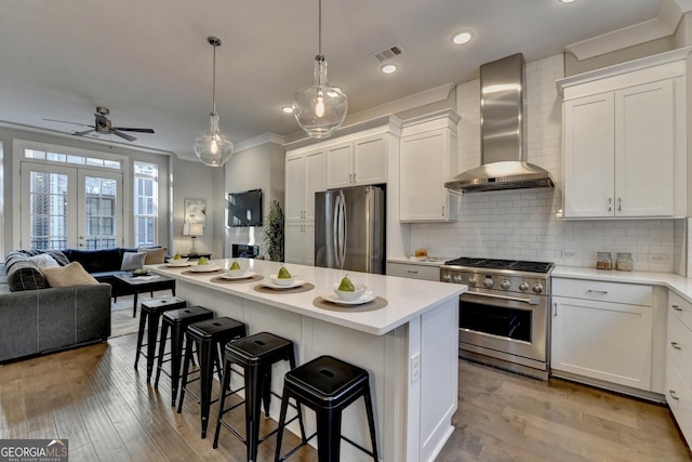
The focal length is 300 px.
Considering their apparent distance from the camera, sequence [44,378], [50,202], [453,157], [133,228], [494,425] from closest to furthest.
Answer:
[494,425], [44,378], [453,157], [50,202], [133,228]

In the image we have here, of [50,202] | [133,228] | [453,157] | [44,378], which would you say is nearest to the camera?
[44,378]

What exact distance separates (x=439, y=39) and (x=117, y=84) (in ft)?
12.4

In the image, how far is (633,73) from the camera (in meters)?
2.43

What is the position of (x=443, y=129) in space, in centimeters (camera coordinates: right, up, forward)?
(112, 116, 345)

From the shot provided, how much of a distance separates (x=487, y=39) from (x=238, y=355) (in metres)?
3.29

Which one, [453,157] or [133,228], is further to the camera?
[133,228]

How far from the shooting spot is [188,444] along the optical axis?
177 cm

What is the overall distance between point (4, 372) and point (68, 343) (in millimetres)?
515

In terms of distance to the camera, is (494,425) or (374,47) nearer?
(494,425)

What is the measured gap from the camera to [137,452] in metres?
1.70

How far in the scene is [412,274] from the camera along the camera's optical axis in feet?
11.1

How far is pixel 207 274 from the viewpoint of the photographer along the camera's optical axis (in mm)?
2377

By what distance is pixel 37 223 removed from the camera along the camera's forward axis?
5547 millimetres

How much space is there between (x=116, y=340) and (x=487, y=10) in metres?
4.90

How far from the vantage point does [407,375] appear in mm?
1386

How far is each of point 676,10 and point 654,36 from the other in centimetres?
29

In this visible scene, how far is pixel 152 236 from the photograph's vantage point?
7078mm

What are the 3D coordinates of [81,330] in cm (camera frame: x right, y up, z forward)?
(-282, -106, 322)

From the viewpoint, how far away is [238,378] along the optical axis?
234 cm

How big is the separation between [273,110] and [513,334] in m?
4.20

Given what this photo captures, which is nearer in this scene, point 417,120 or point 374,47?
point 374,47

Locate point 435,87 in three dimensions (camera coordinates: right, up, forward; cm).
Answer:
(110, 178, 373)
